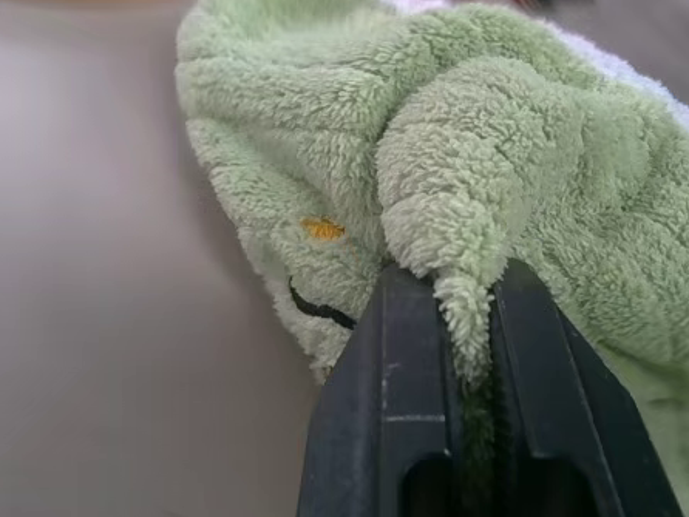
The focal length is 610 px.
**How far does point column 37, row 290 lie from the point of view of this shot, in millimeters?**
Close to 130mm.

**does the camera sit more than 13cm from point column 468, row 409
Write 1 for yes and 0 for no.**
0

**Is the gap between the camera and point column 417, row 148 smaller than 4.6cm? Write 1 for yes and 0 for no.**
0

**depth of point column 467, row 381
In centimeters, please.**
Maybe 6.9cm.

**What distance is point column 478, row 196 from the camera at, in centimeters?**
8.2cm or so.

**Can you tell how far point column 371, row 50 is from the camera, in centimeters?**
It's about 11.0cm away.

